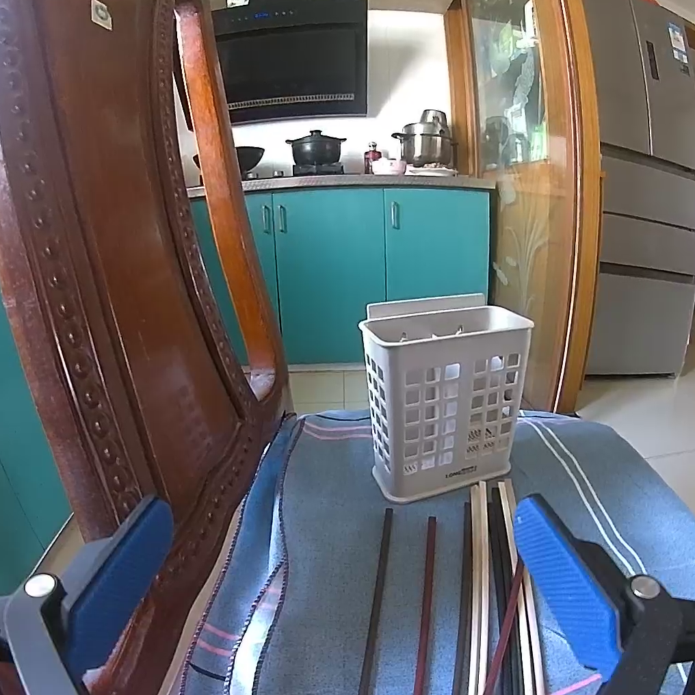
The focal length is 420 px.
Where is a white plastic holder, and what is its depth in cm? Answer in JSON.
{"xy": [447, 405], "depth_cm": 33.9}
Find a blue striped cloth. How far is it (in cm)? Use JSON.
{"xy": [291, 625], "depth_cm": 24.3}
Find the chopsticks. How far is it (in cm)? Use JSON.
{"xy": [481, 625], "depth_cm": 23.3}
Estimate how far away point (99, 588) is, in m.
0.069
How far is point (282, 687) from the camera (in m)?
0.197
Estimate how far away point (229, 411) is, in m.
0.302
